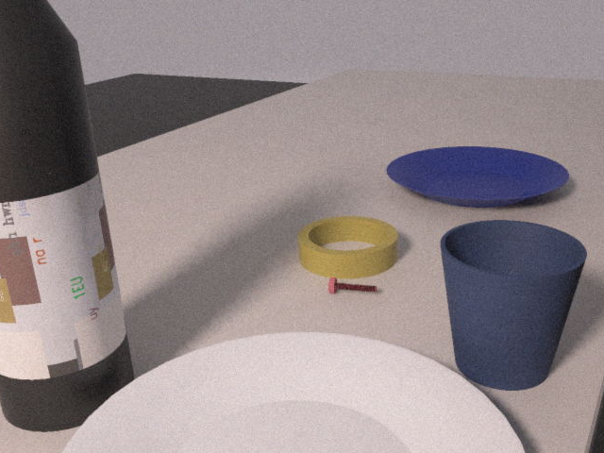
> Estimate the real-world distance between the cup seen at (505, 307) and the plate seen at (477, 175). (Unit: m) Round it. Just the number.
0.47
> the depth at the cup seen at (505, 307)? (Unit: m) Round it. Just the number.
0.40
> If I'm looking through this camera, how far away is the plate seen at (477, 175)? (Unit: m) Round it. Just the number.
0.84
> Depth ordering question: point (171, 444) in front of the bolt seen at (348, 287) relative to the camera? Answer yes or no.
yes
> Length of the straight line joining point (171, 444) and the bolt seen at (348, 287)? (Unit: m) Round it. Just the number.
0.22
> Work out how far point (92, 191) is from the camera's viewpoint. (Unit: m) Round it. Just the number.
0.39
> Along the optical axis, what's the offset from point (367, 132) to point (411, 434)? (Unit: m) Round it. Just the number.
-0.70
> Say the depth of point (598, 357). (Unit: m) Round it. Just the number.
0.46
